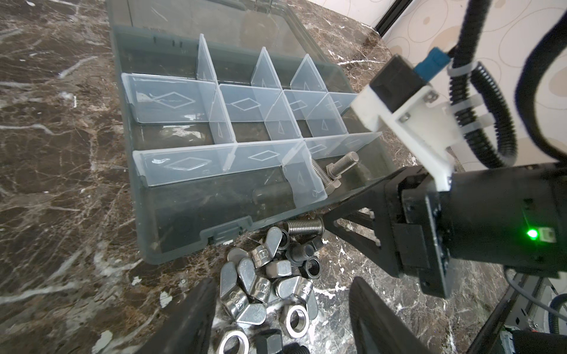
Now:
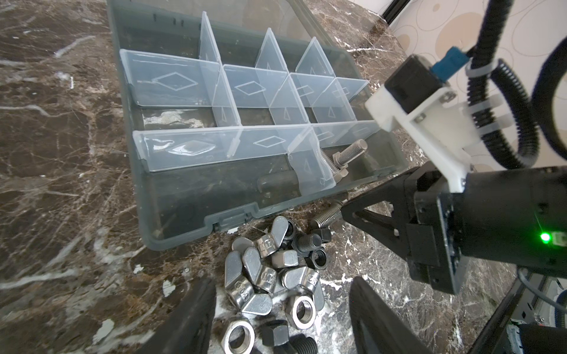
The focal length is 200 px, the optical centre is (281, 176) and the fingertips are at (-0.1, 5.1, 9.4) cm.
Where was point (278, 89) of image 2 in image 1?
[272, 104]
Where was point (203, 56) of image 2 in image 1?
[200, 74]
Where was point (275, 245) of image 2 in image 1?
[269, 256]
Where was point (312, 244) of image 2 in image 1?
[305, 254]
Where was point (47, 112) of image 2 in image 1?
[51, 130]
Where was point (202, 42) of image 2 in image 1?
[199, 62]
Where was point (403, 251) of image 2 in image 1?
[392, 261]
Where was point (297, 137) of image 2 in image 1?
[290, 150]
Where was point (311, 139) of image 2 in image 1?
[303, 152]
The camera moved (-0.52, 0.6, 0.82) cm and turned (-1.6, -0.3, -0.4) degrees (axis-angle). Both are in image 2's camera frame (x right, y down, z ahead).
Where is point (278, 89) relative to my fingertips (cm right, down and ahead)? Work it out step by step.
Match in image 1: (272, 104)
Lens distortion: small
Corrected for the turn = (272, 104) rotated by (1.6, 0.3, 0.4) degrees = (273, 98)
Disparity in y = 98 - 89 = 9 px, too small to triangulate
Depth by eye ≈ 22.9 cm
Right of the camera ≈ -0.4 cm
Down from the camera ≈ -9.4 cm
From the fingertips = (right, down, depth) - fingertips = (-0.4, -9.4, 22.9) - (-0.1, 5.1, 9.4) = (-0.3, -14.5, 13.5) cm
Between the fingers? no
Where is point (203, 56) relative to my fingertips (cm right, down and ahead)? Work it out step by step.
Match in image 1: (200, 74)
Lens distortion: small, but non-square pixels can throw off triangulation
Depth by eye ≈ 21.8 cm
Right of the camera ≈ -8.6 cm
Down from the camera ≈ -12.3 cm
From the fingertips = (right, down, depth) - fingertips = (-8.6, -12.3, 21.8) - (-0.1, 5.1, 9.4) = (-8.5, -17.4, 12.4) cm
Between the fingers? no
